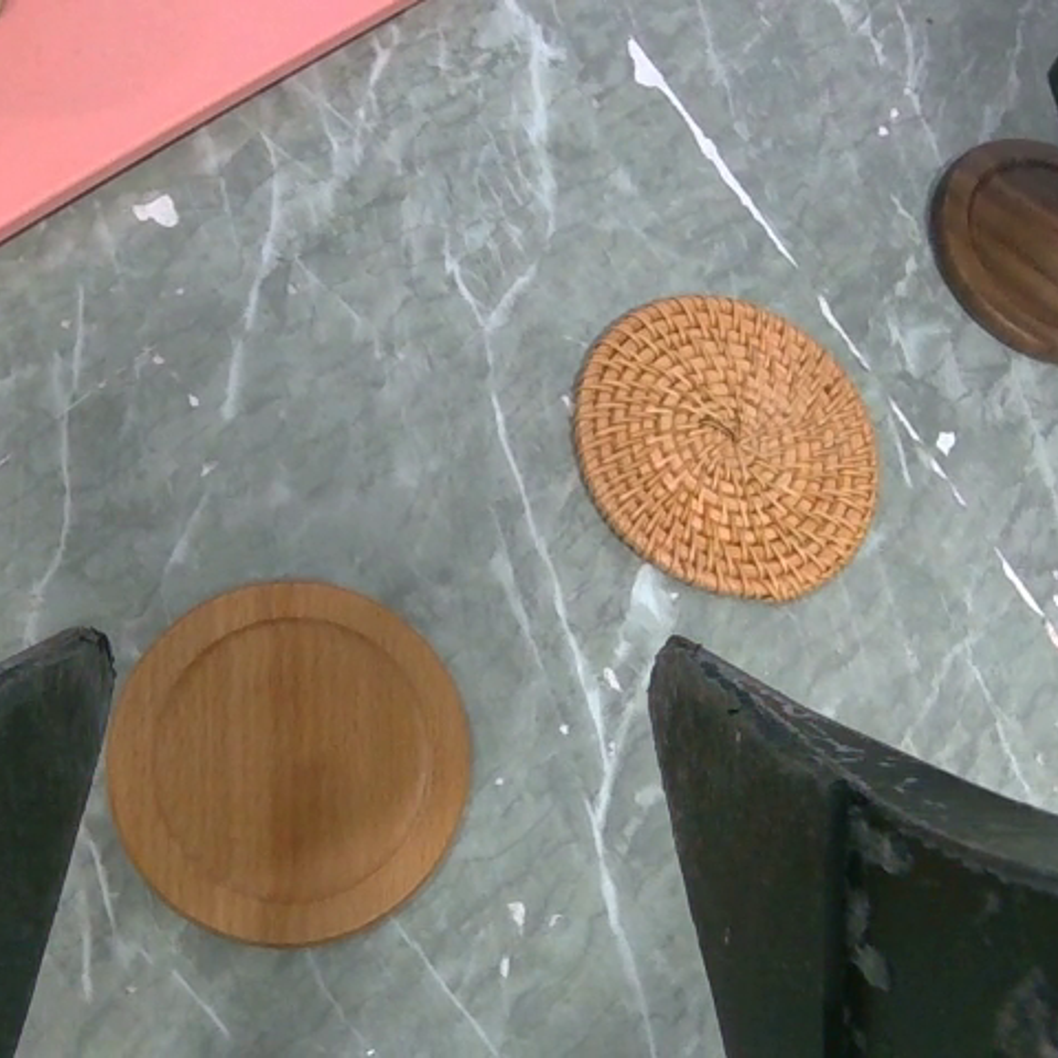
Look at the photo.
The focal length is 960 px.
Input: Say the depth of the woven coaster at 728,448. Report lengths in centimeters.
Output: 28.9 cm
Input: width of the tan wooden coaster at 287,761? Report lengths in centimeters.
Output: 8.9 cm
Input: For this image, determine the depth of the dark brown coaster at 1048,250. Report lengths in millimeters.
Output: 334 mm
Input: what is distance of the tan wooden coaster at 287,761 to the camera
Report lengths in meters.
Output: 0.238 m
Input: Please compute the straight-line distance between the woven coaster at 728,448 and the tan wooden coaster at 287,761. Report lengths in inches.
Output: 6.3 in
